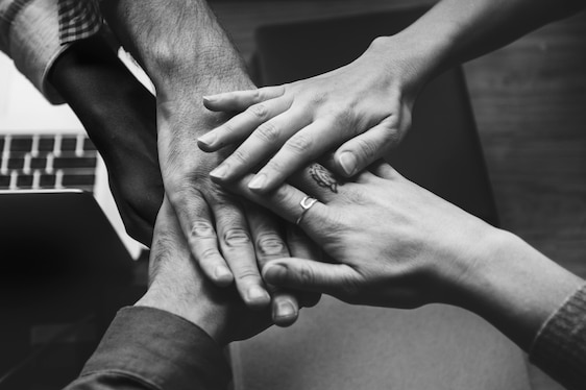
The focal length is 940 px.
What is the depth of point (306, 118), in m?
0.659
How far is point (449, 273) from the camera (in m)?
0.599
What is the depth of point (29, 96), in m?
0.806
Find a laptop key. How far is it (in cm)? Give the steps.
Location: (75, 162)
Edge pixels: (53, 162), (95, 161)
Apparent span = sqrt((95 - 53)**2 + (162 - 161)**2) = 42 px
Real span ~ 3.4 cm
Depth = focal length * real span / apparent span = 940 * 3.4 / 42 = 76.1 cm
